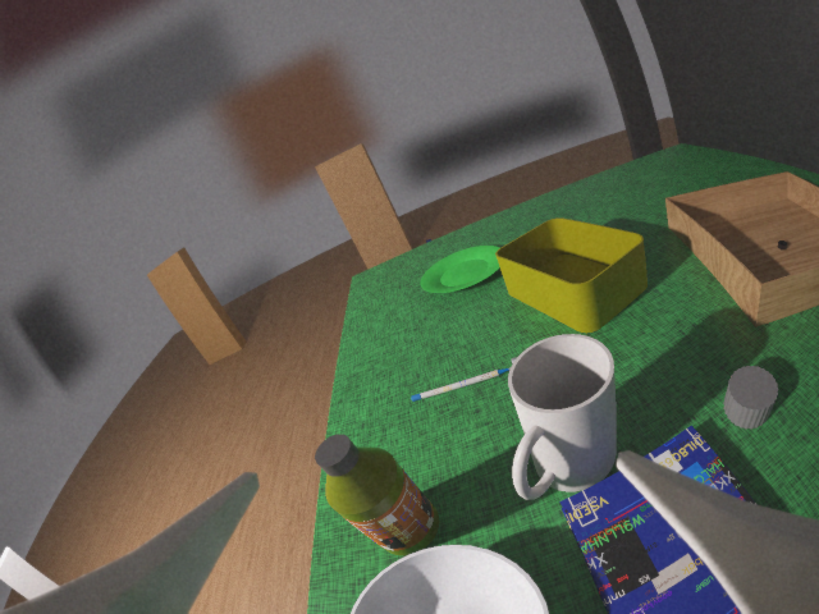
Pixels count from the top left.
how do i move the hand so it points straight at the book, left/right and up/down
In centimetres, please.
16.0 centimeters to the right, then 12.4 centimeters down

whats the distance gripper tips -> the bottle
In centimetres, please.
about 16.6 centimeters

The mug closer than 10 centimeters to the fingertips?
no

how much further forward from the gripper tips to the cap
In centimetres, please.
about 10.2 centimeters

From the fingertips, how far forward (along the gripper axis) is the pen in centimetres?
about 33.3 centimeters

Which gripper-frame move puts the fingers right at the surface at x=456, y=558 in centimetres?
2.7 centimeters to the right, then 15.1 centimeters down, then 12.6 centimeters forward

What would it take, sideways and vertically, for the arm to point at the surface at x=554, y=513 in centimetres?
11.3 centimeters to the right, then 13.2 centimeters down

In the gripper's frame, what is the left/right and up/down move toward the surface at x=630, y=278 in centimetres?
28.0 centimeters to the right, then 7.1 centimeters up

